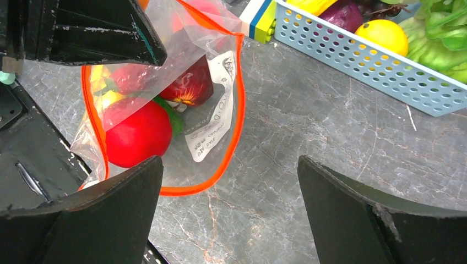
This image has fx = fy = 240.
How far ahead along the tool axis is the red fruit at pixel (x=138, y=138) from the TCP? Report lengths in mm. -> about 62 mm
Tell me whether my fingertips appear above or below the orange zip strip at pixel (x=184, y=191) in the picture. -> above
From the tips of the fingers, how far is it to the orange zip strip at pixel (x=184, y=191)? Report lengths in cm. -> about 9.6 cm
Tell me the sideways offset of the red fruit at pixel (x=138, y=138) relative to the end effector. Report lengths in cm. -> left: 9.1 cm
